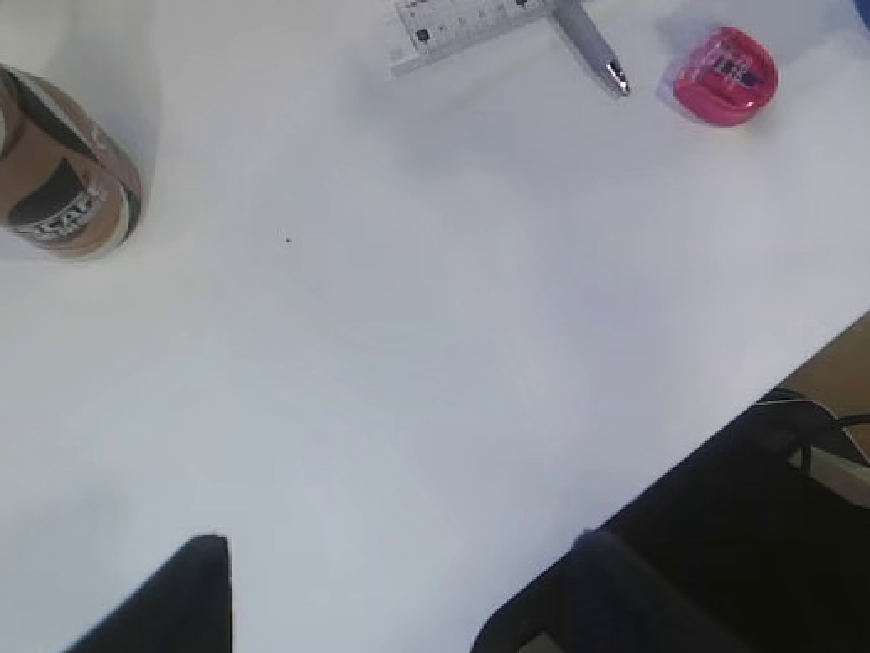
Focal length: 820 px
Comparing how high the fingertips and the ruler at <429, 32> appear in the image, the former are lower.
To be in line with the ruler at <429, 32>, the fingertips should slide 1.7 cm right.
